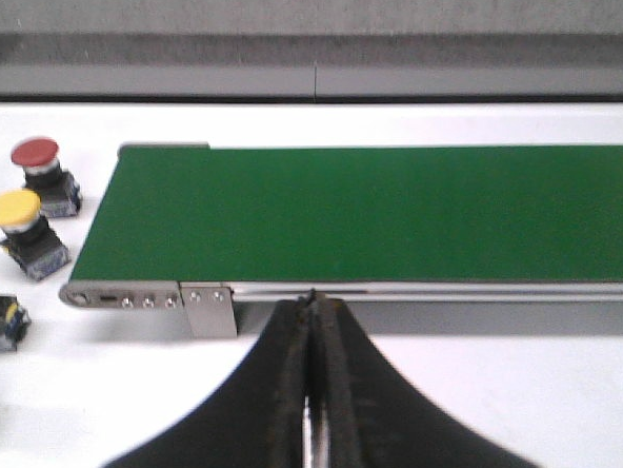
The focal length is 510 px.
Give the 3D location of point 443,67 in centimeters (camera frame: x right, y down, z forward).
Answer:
(14.7, -18.5, 57.2)

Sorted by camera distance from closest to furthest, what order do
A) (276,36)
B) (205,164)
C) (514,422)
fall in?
(514,422), (205,164), (276,36)

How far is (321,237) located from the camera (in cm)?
37.8

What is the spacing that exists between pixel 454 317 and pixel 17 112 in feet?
1.74

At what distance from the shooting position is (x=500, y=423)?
14.07 inches

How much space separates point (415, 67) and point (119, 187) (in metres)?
0.35

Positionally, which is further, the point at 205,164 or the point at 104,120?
the point at 104,120

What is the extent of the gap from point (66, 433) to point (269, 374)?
328 mm

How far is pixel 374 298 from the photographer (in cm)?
36.3

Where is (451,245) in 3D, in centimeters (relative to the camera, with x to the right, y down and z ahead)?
(10.1, 0.8, 37.3)

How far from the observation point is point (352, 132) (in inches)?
22.52

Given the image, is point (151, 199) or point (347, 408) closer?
point (347, 408)

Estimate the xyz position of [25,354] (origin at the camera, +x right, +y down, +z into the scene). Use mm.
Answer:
(-212, 89, 388)

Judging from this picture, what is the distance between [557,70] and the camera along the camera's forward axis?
0.57 metres

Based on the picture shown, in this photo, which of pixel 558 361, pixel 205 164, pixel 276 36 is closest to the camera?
pixel 558 361

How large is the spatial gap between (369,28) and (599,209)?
290 mm

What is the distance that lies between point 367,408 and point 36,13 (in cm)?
63.1

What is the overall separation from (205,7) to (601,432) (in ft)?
1.77

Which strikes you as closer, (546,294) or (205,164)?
(546,294)

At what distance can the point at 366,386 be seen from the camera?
0.08m

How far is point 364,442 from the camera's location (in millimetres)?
65

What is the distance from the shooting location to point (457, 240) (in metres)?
0.38

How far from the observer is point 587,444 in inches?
13.70
